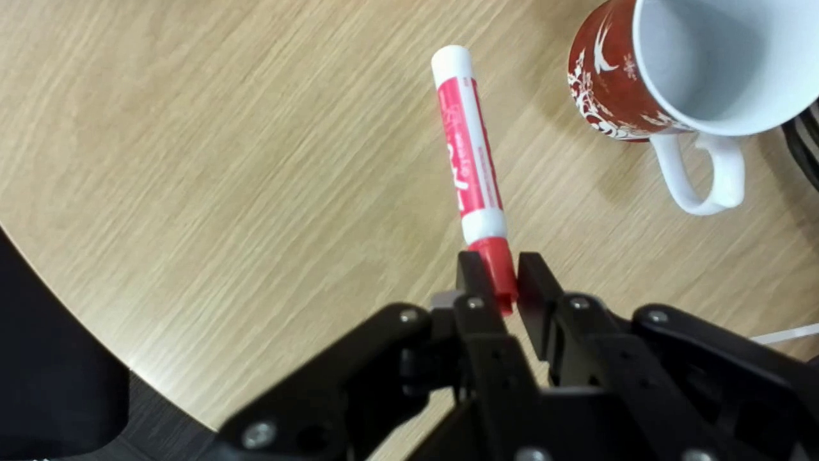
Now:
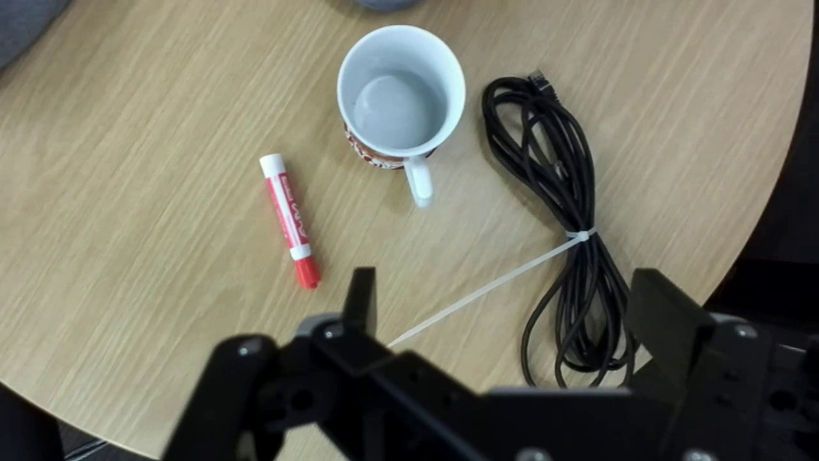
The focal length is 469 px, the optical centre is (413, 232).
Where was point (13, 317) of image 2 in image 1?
[99, 244]
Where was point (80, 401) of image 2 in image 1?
[165, 362]
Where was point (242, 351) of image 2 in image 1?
on the gripper
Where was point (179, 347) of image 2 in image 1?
[293, 323]
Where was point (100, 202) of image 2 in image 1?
[222, 115]
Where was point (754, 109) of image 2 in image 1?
out of view
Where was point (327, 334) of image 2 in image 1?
on the gripper
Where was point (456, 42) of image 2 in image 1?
out of view
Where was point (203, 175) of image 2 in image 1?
[360, 102]
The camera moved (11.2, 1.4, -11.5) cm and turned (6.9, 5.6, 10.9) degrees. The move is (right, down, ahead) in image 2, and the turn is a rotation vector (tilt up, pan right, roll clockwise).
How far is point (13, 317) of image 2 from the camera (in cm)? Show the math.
Match in image 1: (99, 244)
Lens distortion: small
With the camera's turn undone = (99, 244) rotated by (-6.9, -5.6, -10.9) degrees = (36, 374)
Disparity in y = 374 - 317 = 57 px
Pixels from centre = 374 - 232 = 142 px
Depth = (focal length * move down - pixels from centre * move ahead) / disparity = (469 * 1.4 - 142 * (-11.5)) / 57 = (656.6 - (-1633)) / 57 = 2289.6 / 57 = 40.2 cm
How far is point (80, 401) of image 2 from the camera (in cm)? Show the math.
Match in image 1: (165, 362)
Lens distortion: small
With the camera's turn undone = (165, 362) rotated by (-6.9, -5.6, -10.9) degrees = (127, 490)
Disparity in y = 490 - 401 = 89 px
Pixels from centre = 490 - 232 = 258 px
Depth = (focal length * move down - pixels from centre * move ahead) / disparity = (469 * 1.4 - 258 * (-11.5)) / 89 = (656.6 - (-2967)) / 89 = 3623.6 / 89 = 40.7 cm
